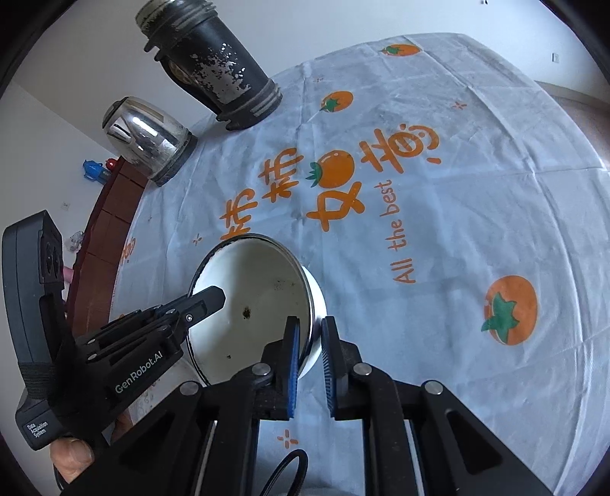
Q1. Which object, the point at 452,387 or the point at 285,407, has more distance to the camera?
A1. the point at 452,387

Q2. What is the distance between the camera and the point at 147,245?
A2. approximately 0.403 meters

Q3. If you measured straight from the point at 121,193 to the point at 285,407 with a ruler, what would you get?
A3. approximately 2.369 meters

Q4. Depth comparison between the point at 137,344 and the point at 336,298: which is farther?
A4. the point at 336,298

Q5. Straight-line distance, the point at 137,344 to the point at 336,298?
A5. approximately 0.152 meters

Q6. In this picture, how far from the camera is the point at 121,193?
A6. approximately 1.570 meters

